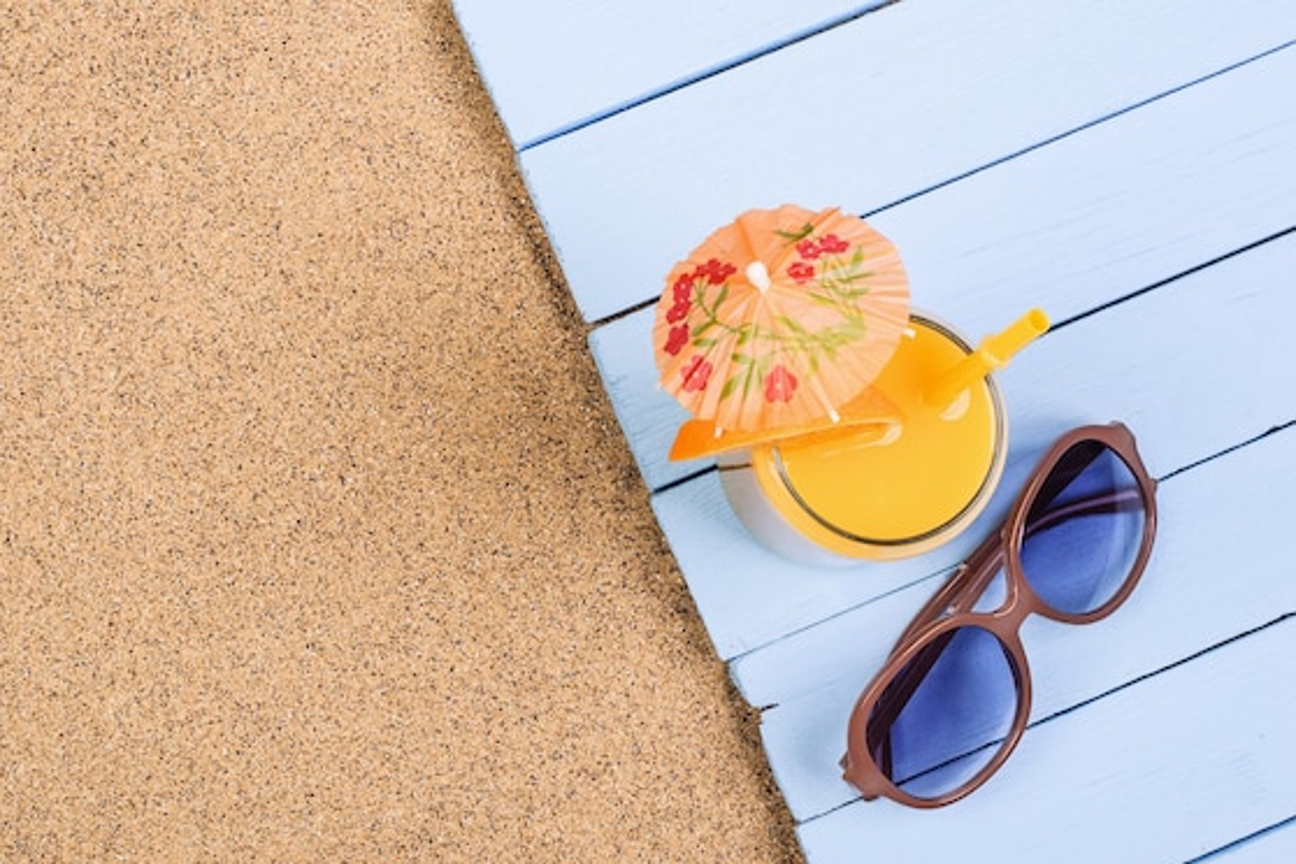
Looking at this photo, what's the depth of the sunglasses?
Options: 65.3 cm | 91.7 cm
65.3 cm
Looking at this photo, what's the depth of the glass of orange juice?
Options: 62.0 cm | 135.4 cm
62.0 cm
Looking at this photo, what's the depth of the yellow drinking straw near <985, 358>?
Options: 31.7 cm | 58.1 cm
58.1 cm
Looking at this photo, what's the depth of the cocktail umbrella?
Options: 39.3 cm | 56.4 cm
56.4 cm
